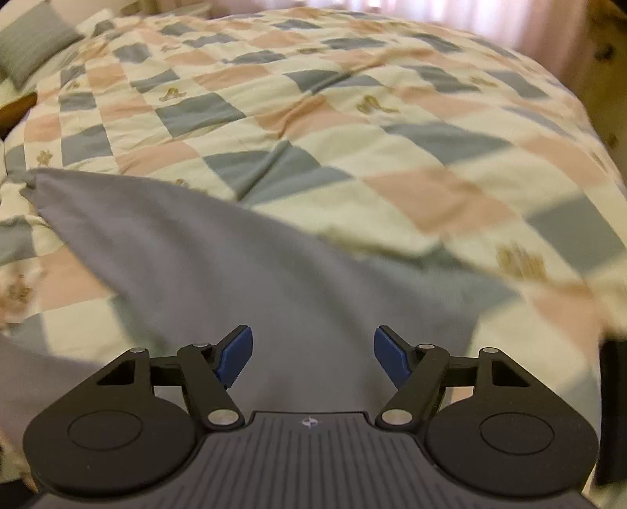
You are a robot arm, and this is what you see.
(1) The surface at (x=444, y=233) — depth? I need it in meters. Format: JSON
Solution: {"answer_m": 0.344}
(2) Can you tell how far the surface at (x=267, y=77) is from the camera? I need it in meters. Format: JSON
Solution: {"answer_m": 0.497}
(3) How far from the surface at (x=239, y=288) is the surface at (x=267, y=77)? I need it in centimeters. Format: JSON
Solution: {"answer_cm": 45.1}
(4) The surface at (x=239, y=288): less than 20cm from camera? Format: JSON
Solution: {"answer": false}
